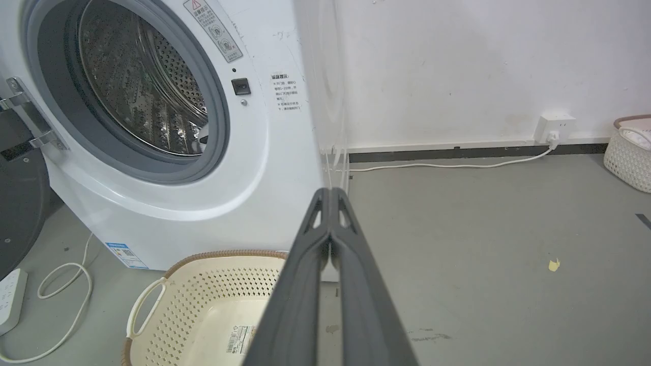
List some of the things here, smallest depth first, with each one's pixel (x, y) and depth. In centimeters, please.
1. beige plastic laundry basket: [208, 310], 57.5 cm
2. white washing machine: [174, 130], 58.0 cm
3. white plug adapter: [564, 124], 76.6 cm
4. white power cord: [553, 138], 78.9 cm

